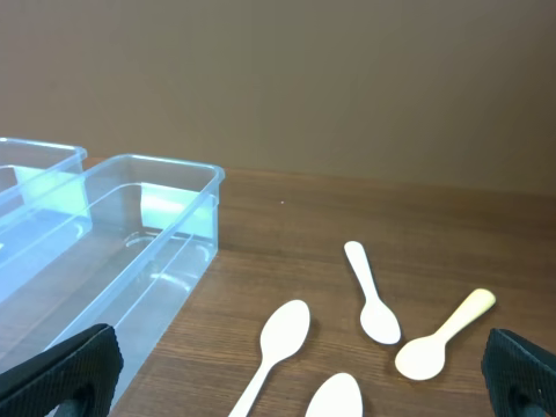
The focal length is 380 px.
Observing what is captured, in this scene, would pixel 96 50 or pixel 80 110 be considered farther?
pixel 80 110

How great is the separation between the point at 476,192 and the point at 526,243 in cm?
14.3

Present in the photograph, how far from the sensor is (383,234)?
47.7 centimetres

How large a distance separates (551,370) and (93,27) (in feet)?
2.161

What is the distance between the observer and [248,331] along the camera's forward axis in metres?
0.335

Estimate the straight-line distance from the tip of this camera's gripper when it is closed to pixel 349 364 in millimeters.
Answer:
237

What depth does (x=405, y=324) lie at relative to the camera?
34.5 cm

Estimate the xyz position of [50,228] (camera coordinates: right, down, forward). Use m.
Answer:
(-0.225, 0.020, 0.385)

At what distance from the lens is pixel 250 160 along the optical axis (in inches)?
24.99

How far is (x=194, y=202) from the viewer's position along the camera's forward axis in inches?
13.10

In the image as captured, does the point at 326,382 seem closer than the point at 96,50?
Yes

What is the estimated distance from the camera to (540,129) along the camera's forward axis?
1.769ft

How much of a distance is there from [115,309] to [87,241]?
238 millimetres

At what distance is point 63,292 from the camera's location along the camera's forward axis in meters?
0.372

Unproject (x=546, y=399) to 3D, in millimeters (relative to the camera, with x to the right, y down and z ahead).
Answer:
(51, 37, 68)

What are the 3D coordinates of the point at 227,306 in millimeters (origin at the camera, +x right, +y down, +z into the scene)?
(-47, 93, 362)

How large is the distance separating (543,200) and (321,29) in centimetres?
44.1

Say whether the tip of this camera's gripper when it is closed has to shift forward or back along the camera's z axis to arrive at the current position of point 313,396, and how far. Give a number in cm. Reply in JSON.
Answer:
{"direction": "forward", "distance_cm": 18.6}

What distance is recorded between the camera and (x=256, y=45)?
0.539 meters

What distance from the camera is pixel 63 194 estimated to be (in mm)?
373

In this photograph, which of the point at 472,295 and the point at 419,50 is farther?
the point at 419,50

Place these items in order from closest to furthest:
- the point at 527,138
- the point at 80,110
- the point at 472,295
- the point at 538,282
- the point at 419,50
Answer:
the point at 472,295
the point at 538,282
the point at 419,50
the point at 527,138
the point at 80,110

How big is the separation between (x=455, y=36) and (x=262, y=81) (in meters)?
0.278

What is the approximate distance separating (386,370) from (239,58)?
0.455m

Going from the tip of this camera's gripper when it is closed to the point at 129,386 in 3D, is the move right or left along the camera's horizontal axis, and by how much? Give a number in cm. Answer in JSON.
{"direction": "left", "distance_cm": 11.6}

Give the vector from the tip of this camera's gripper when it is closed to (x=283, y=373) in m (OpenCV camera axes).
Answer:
(-0.001, 0.096, 0.203)

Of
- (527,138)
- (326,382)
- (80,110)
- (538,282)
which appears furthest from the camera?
(80,110)
